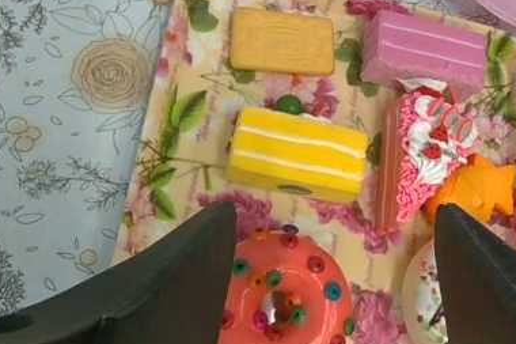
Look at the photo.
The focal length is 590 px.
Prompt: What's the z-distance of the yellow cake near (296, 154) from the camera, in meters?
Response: 0.277 m.

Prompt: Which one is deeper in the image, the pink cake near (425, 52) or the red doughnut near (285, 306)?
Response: The pink cake.

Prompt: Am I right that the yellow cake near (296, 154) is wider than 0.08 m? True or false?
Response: False.

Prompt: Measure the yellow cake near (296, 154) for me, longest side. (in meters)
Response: 0.066 m.

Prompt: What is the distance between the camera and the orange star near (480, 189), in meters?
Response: 0.316 m.

